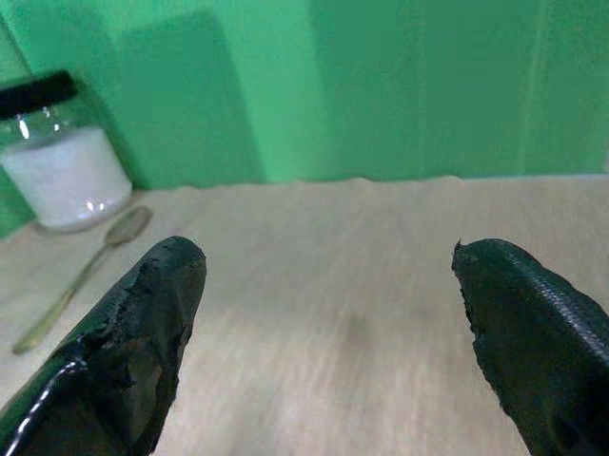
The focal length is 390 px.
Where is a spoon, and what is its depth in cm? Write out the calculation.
Pixel: (80, 275)
Opposite edges: (13, 352), (146, 207)
Size in the image = sqrt((146 - 13)^2 + (352 - 207)^2) = 197 px
Physical size: about 19.2 cm
Distance = focal length * physical size / size in the image = 390 * 19.2 / 197 = 38.0 cm
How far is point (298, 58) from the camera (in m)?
0.338
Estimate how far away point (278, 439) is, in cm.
18.3
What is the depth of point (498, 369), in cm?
8.0
